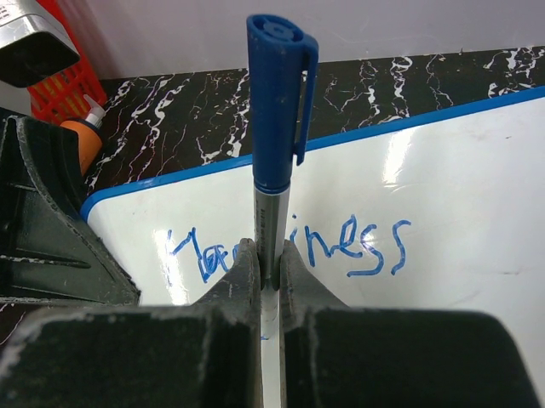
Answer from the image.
Who's farther from the camera here, the spot at pixel (60, 29) or the spot at pixel (329, 55)? -> spot at pixel (329, 55)
Please tell me whether the spot at pixel (54, 50) or the spot at pixel (259, 222) is farther from the camera. -> spot at pixel (54, 50)
Please determine how far apart the spot at pixel (71, 148) and the spot at pixel (477, 35) are. Report lengths in mm. -> 477
If you measured from the camera, would the spot at pixel (71, 148) or the spot at pixel (504, 48) be closer? -> spot at pixel (71, 148)
how far away is the spot at pixel (477, 35) from the camera in this shot
Report lengths in mm. -> 421
I'd like to know the distance between the spot at pixel (60, 29) and the spot at pixel (54, 50). Report lengths in mm. -> 17
